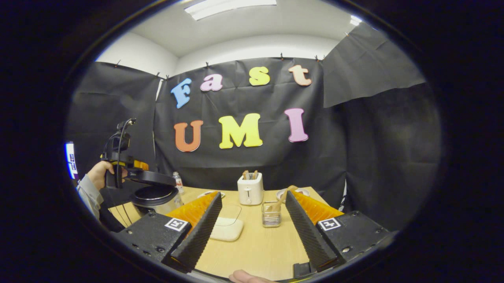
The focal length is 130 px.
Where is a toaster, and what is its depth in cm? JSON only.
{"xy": [250, 189], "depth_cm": 63.1}
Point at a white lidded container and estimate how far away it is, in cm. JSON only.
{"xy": [226, 228], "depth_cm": 38.9}
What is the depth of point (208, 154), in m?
1.041
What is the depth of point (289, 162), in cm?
99.0
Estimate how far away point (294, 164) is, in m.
0.985
